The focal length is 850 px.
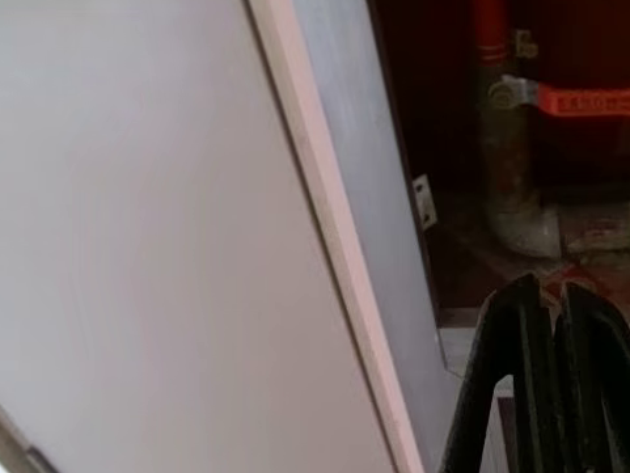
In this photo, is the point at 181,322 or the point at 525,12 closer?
the point at 525,12

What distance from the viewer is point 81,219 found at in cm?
90.6

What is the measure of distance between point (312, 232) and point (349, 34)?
42.4 centimetres

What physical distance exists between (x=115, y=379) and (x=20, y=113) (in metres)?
0.377

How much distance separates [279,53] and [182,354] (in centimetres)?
43.0

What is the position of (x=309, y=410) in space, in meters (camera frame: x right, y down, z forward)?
(-0.003, 0.212, 1.047)

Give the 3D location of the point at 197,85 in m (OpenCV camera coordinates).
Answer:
(-0.092, -0.124, 0.766)

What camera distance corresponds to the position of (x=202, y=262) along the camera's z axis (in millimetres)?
911

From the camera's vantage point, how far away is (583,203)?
0.595 meters

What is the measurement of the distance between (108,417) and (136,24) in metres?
0.586

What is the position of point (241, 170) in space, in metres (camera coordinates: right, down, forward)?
(-0.061, -0.058, 0.817)

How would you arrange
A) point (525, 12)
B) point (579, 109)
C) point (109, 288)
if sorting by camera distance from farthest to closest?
point (109, 288) → point (525, 12) → point (579, 109)

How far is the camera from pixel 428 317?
57.4 cm

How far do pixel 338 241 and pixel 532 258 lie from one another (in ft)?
0.894

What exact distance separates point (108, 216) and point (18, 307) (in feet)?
0.677

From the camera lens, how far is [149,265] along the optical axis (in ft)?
3.053

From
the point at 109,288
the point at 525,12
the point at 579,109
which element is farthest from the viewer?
the point at 109,288

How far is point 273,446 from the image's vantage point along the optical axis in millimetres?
1119

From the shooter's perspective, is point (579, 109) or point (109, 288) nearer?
point (579, 109)

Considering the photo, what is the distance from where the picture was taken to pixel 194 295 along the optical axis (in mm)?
949

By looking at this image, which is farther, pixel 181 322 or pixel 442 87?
pixel 181 322

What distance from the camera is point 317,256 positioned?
0.871 metres

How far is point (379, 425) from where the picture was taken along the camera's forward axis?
41.02 inches
